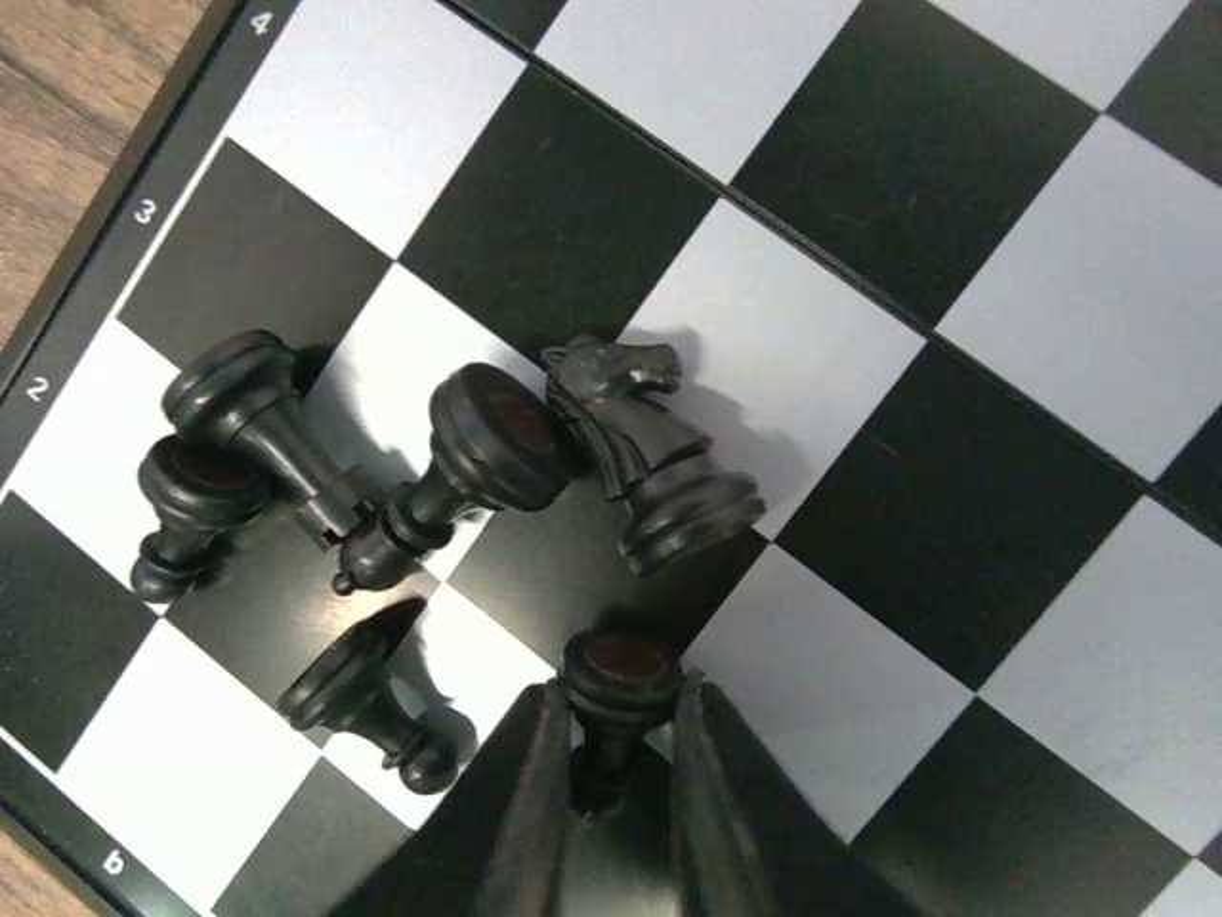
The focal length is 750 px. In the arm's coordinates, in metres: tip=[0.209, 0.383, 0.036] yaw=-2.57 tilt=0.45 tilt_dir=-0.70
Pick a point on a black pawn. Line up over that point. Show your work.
Black pawn: pixel (205, 491)
Where the gripper would land: (624, 714)
Error right in the image ≈ -0.052 m
Error up in the image ≈ 0.030 m
Image right, in the arm's axes = (cos(yaw), sin(yaw)) = (cos(-2.57), sin(-2.57)) = (-0.841, -0.541)
Image up, in the arm's axes = (-sin(yaw), cos(yaw)) = (0.541, -0.841)
Move = error right · image right + error up · image up = -0.052 · (-0.841, -0.541) + 0.030 · (0.541, -0.841) = (0.060, 0.003) m
Goal = tip + move = (0.209, 0.383) + (0.060, 0.003) = (0.269, 0.386) m
Length of the move = √(0.060² + 0.003²) = 0.060 m
Lined up before moving (within 0.02 m)? 0.060 ≥ 0.02, so no
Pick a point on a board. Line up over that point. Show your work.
Board: pixel (913, 230)
Where the gripper would land: (624, 714)
Error right in the image ≈ 0.036 m
Error up in the image ≈ 0.063 m
Image right, in the arm's axes = (cos(yaw), sin(yaw)) = (cos(-2.57), sin(-2.57)) = (-0.841, -0.541)
Image up, in the arm's axes = (-sin(yaw), cos(yaw)) = (0.541, -0.841)
Move = error right · image right + error up · image up = 0.036 · (-0.841, -0.541) + 0.063 · (0.541, -0.841) = (0.004, -0.072) m
Goal = tip + move = (0.209, 0.383) + (0.004, -0.072) = (0.213, 0.311) m
Length of the move = √(0.004² + (-0.072)²) = 0.072 m
Lined up before moving (within 0.02 m)? 0.072 ≥ 0.02, so no
